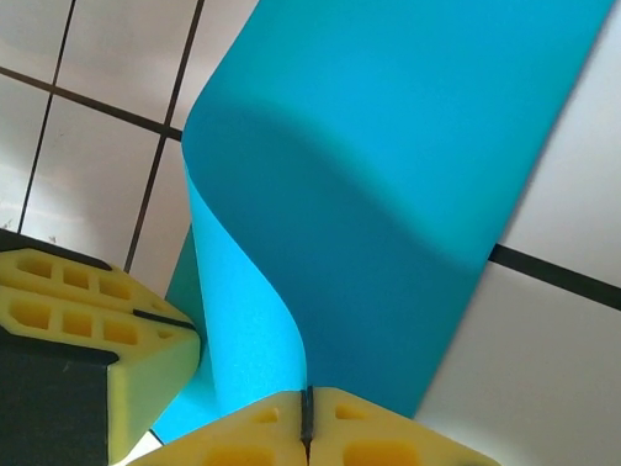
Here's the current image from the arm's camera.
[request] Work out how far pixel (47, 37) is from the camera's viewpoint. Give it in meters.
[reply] ~0.246 meters.
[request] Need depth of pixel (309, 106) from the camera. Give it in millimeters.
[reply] ~136 millimeters.
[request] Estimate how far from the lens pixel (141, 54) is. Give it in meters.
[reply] ~0.194 meters.
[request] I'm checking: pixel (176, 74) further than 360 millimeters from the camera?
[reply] No.
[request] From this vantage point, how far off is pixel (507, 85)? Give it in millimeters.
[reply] ~105 millimeters.
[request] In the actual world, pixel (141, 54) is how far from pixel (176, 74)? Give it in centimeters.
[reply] ~2.7 centimeters.
